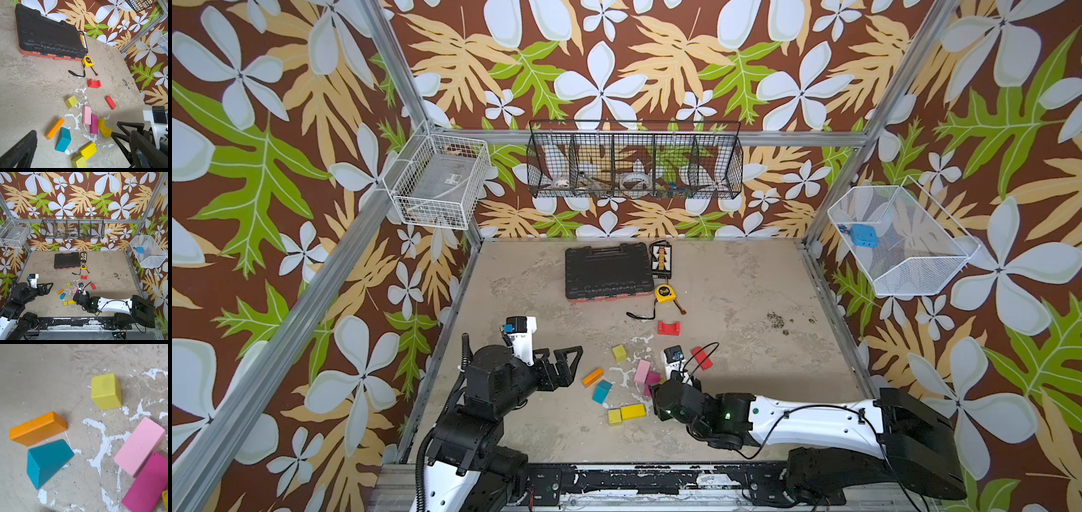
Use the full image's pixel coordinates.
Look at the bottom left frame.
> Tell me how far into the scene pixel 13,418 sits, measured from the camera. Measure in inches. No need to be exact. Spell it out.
twelve inches
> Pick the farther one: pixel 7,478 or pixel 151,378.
pixel 7,478
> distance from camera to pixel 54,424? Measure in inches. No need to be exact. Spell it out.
nine inches
